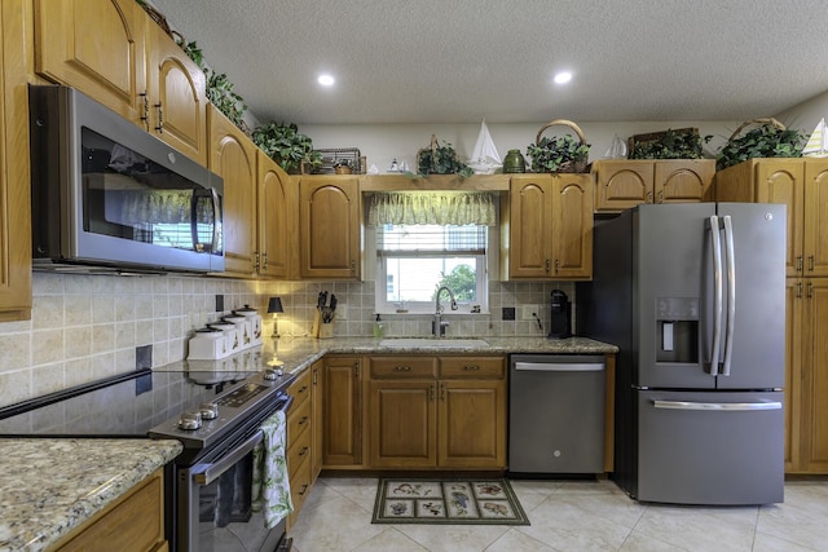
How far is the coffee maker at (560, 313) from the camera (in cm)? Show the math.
Opposite edges: (561, 290), (560, 338)
True span ≈ 37.4 cm
Span in pixels = √((561 − 560)² + (338 − 290)²) = 48 px
Focal length ≈ 380 px
Distance = focal length × true span / span in pixels = 380 × 37.4 / 48 = 296.1 cm
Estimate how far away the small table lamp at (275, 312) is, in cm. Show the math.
Opposite edges: (272, 296), (278, 337)
True span ≈ 31.4 cm
Span in pixels = √((278 − 272)² + (337 − 296)²) = 41 px
Distance = focal length × true span / span in pixels = 380 × 31.4 / 41 = 291.0 cm
